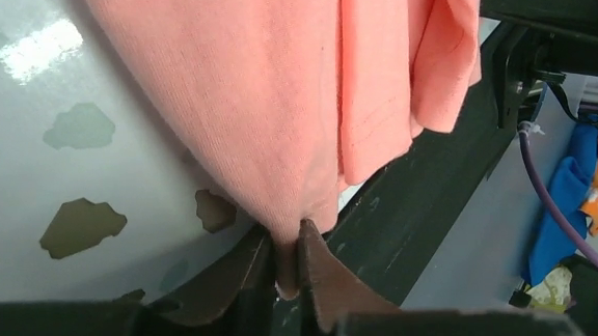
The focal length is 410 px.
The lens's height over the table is 97 mm.
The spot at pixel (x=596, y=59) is 50 mm above the table.
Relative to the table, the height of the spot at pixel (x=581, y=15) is 56 mm.
